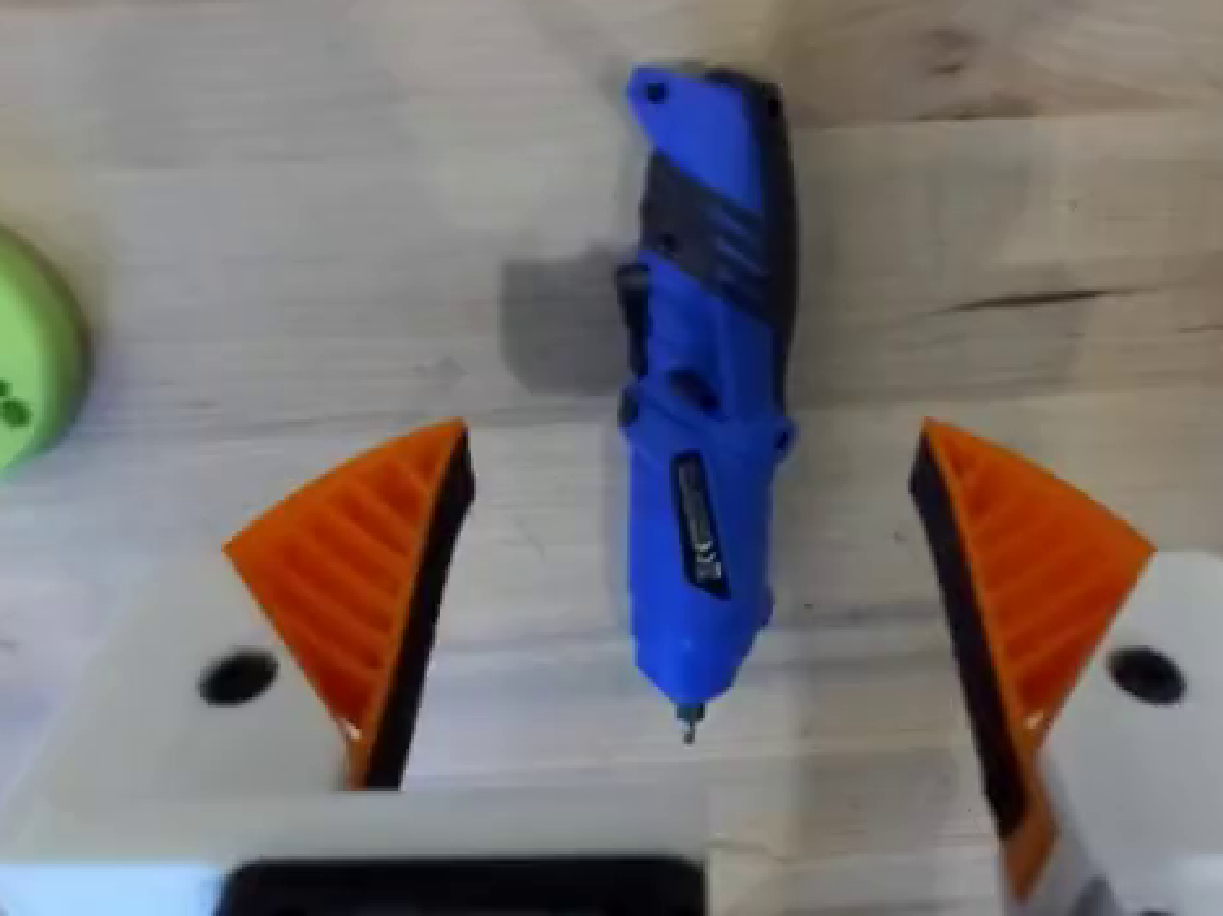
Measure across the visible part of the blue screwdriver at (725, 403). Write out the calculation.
True size ≈ 5.4 cm
Endpoints: (620, 403), (784, 403)
Size in the image = 784 − 620 = 164 px
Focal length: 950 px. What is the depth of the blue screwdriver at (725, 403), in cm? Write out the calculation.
Distance from the camera = focal length × true size / size in the image = 950 × 5.4 / 164 = 31.3 cm
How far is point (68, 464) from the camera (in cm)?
34.9
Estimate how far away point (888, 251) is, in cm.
34.3
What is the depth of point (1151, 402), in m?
0.363
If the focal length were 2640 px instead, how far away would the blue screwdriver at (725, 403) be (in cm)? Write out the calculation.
Distance from the camera = focal length × true size / size in the image = 2640 × 5.4 / 164 = 86.9 cm
